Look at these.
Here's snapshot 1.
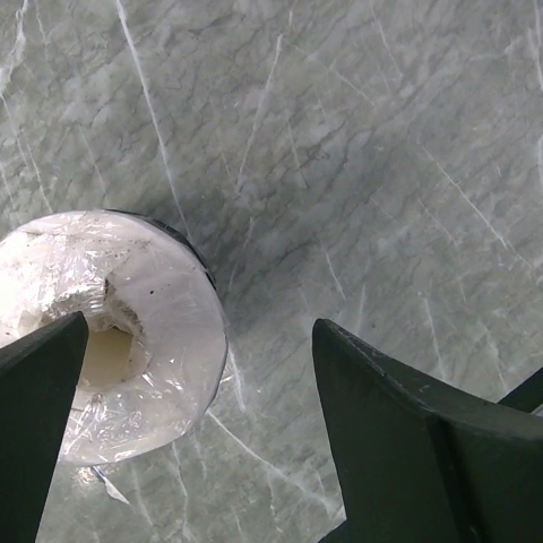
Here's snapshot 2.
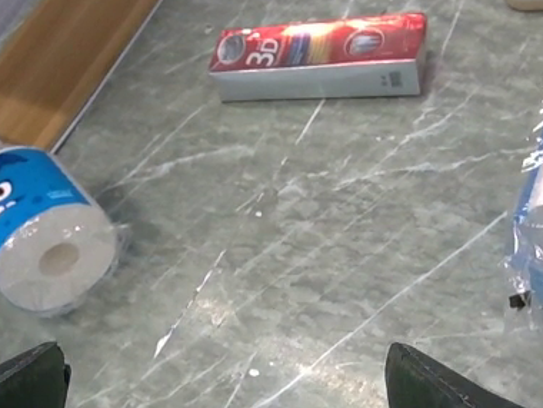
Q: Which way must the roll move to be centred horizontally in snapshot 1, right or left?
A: right
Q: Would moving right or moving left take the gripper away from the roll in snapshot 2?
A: right
